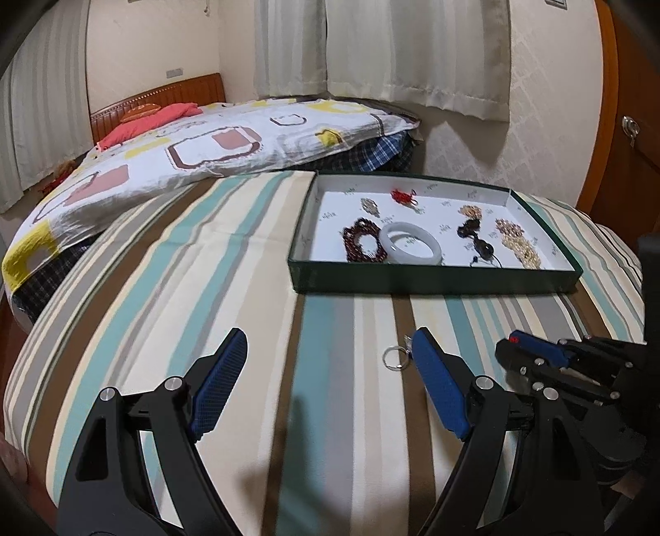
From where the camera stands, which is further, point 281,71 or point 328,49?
point 281,71

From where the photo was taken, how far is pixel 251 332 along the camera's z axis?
0.189 metres

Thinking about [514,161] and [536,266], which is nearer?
[536,266]

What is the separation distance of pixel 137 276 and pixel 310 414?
0.814 feet

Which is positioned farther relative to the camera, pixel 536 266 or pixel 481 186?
pixel 481 186

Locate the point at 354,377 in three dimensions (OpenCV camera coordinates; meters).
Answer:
(0.017, 0.076, 0.160)

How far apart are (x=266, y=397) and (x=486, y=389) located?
0.436 feet

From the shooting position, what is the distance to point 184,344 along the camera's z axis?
0.175m

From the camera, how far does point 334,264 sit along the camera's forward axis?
197 mm

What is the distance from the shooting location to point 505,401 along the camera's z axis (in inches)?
2.31

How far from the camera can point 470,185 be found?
34.4 centimetres

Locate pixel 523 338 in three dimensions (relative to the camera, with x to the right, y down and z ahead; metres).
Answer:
(0.145, 0.054, 0.143)

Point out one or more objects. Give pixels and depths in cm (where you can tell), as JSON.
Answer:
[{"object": "pearl strand", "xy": [518, 250]}, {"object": "pearl ring", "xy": [395, 358]}, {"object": "dark bead bracelet", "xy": [363, 243]}, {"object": "striped cover", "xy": [206, 289], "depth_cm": 22.3}, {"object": "green tray", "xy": [433, 280], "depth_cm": 20.1}, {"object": "black cord pendant", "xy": [474, 235]}]

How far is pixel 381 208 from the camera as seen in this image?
0.333 metres

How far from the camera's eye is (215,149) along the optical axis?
0.567 metres

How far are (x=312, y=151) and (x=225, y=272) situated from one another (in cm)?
55.4

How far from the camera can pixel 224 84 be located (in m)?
1.944

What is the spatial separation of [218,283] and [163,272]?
7.9 centimetres
